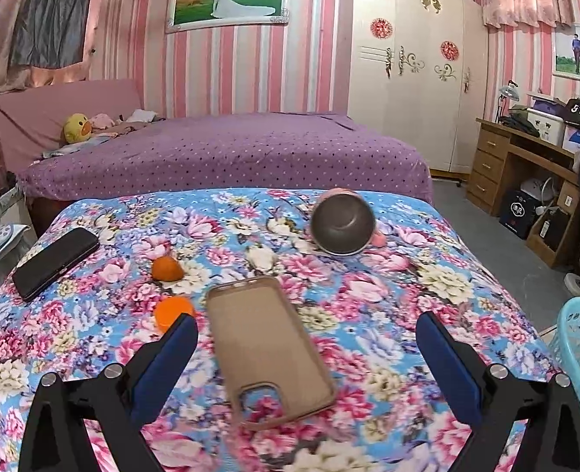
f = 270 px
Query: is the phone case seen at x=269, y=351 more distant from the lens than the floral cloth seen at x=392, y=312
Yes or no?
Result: No
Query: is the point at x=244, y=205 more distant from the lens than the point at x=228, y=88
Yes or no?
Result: No
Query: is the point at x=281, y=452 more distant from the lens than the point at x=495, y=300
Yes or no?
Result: No
